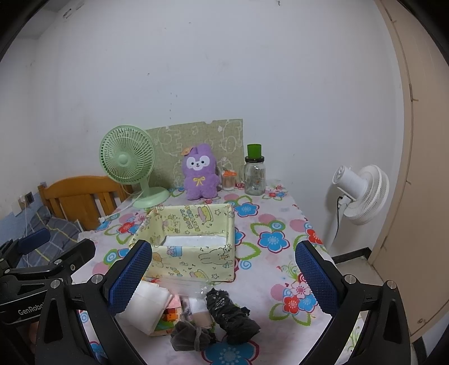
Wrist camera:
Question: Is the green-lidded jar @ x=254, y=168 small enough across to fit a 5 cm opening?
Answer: Nope

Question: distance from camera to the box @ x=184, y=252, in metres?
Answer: 0.272 m

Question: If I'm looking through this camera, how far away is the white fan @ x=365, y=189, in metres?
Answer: 0.554 m

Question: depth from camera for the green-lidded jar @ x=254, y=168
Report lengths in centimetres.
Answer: 60.8 cm

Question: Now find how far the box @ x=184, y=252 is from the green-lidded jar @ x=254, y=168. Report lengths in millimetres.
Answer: 424 mm

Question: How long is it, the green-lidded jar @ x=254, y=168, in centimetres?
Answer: 19.0 cm

